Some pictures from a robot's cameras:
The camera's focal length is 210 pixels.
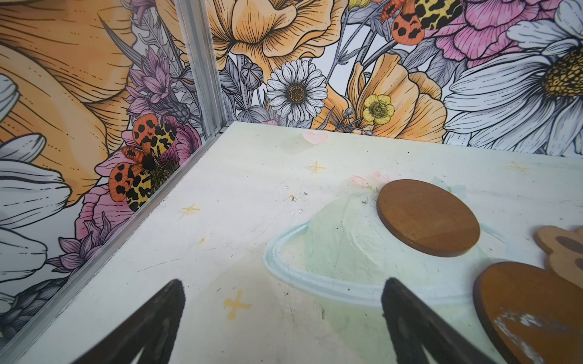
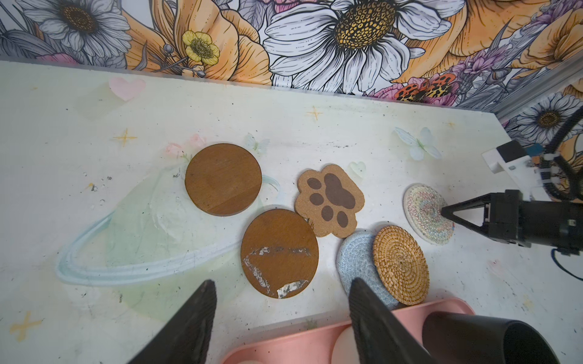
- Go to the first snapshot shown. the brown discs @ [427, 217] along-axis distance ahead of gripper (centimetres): 13
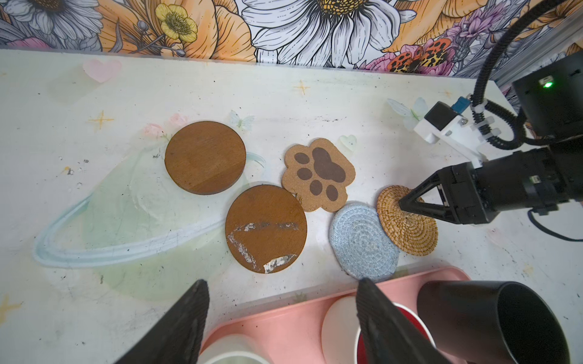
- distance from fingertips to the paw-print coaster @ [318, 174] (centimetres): 24
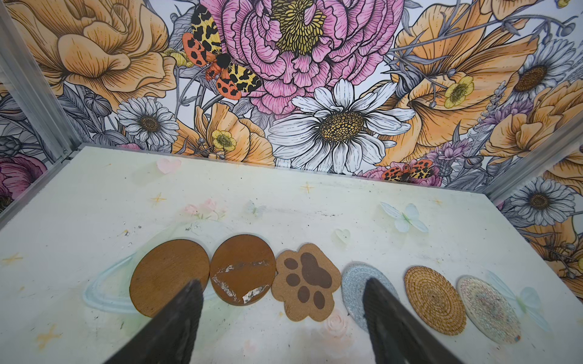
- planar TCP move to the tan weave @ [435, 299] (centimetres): right by 28, down by 27
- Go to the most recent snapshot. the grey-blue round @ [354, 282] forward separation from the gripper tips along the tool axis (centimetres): 18
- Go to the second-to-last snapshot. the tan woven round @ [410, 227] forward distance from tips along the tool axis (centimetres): 19
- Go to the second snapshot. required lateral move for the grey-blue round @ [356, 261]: right
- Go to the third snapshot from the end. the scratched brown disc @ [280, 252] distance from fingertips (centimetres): 19
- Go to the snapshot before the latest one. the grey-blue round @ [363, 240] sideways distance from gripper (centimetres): right by 12
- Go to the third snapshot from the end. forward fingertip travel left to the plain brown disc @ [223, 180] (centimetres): 21
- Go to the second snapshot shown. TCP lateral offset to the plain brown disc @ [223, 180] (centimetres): left by 9
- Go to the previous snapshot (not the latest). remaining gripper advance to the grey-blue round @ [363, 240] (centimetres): 17
